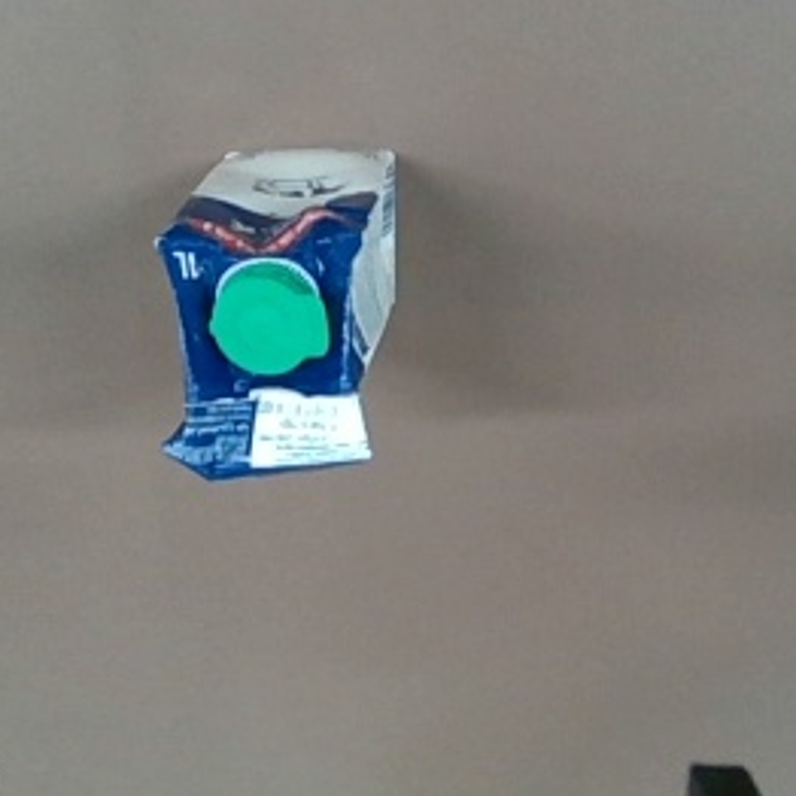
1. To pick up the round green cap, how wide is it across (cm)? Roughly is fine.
Approximately 3 cm
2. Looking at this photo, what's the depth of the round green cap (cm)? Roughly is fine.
Approximately 34 cm
